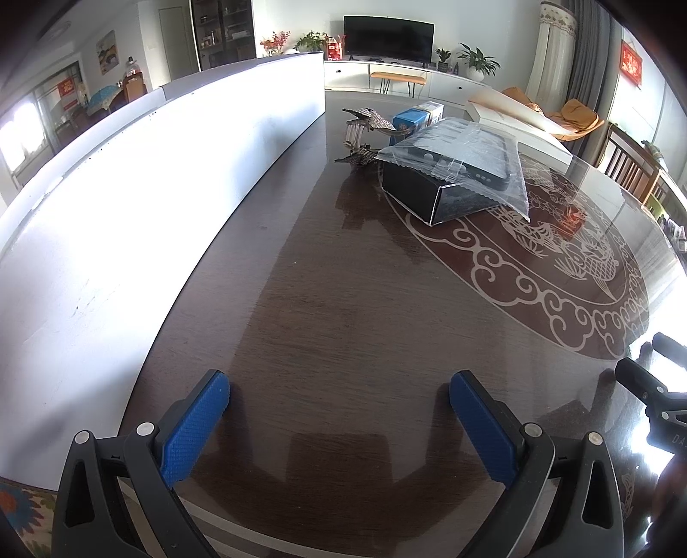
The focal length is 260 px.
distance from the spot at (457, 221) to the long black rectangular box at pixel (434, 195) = 0.04 m.
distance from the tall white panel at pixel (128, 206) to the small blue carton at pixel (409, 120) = 0.23 m.
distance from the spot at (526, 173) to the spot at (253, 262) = 0.33 m.
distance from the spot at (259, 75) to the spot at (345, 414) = 0.26 m.
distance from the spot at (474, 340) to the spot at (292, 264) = 0.11 m.
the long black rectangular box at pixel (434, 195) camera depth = 0.15 m.
